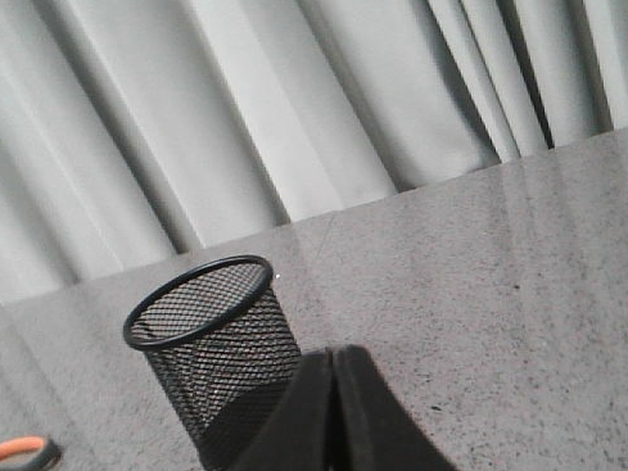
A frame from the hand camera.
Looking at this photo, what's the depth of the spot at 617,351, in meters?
Its depth is about 0.329 meters.
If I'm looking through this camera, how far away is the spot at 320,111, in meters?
0.650 meters, roughly.
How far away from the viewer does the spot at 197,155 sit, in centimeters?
70.8 centimeters or so.
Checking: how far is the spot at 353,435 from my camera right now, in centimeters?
Approximately 8.3 centimeters.
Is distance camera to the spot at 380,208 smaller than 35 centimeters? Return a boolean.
false
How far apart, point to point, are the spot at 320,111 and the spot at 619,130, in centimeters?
Looks like 29.3 centimeters.
